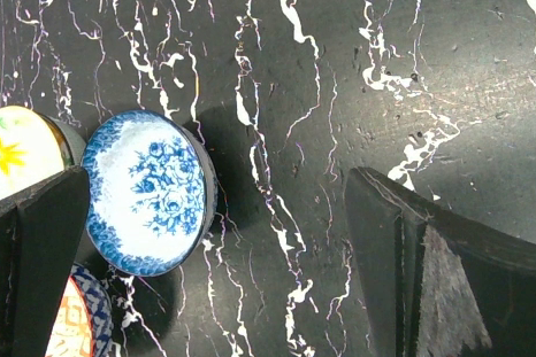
[request] Figure out the distance from the fingertips to the blue bowl at column 152, row 173.
[reply] approximately 229 mm
